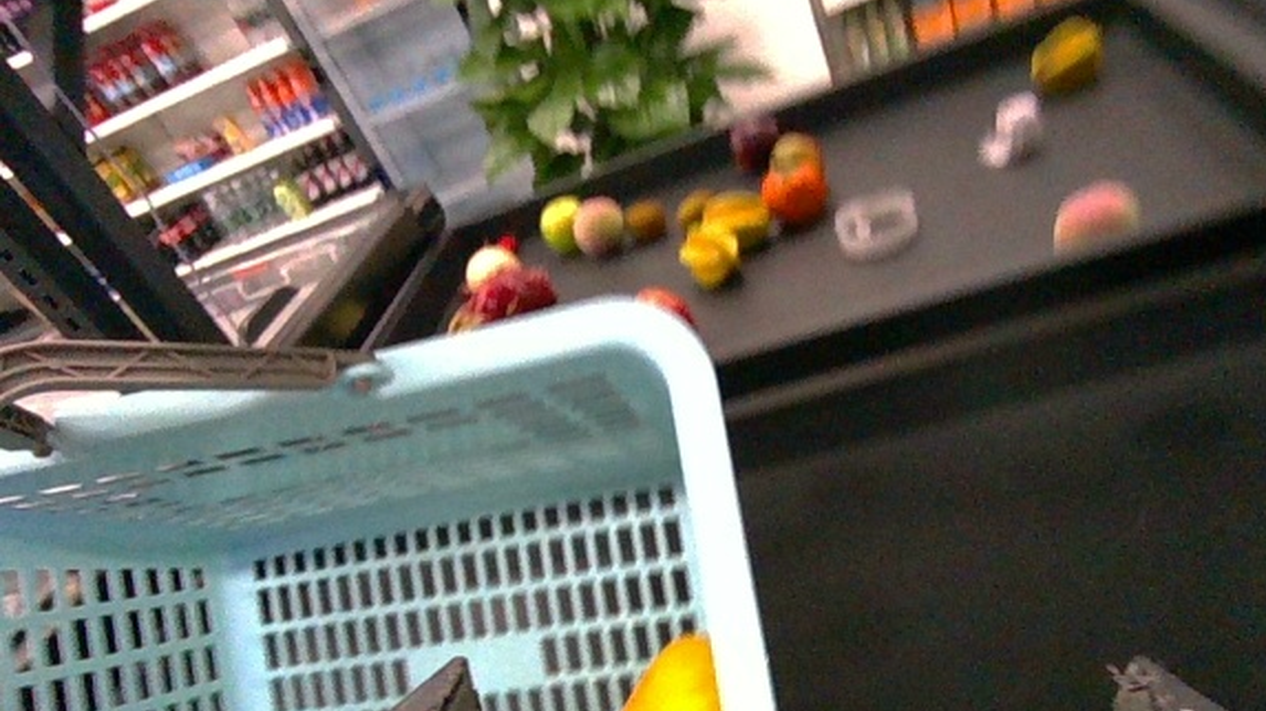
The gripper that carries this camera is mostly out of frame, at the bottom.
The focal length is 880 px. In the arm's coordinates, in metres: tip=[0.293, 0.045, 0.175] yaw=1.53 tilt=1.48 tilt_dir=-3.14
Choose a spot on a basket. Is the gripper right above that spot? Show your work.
Basket: at (440, 449)
Spot straight below the gripper: below the image
Gap right in the image ≈ -0.178 m
Gap up in the image ≈ 0.267 m
Image right, in the arm's axes = (cos(yaw), sin(yaw)) = (cos(1.53), sin(1.53)) = (0.041, 0.999)
Image up, in the arm's axes = (-sin(yaw), cos(yaw)) = (-0.999, 0.041)
Move = gap right * image right + gap up * image up = -0.178 * (0.041, 0.999) + 0.267 * (-0.999, 0.041) = (-0.274, -0.167) m
Target = tip + move = (0.293, 0.045) + (-0.274, -0.167) = (0.019, -0.122) m
Distance to move = sqrt((-0.274)^2 + (-0.167)^2) = 0.321 m
Lined up (within 0.02 m)? 0.321 >= 0.02, so no
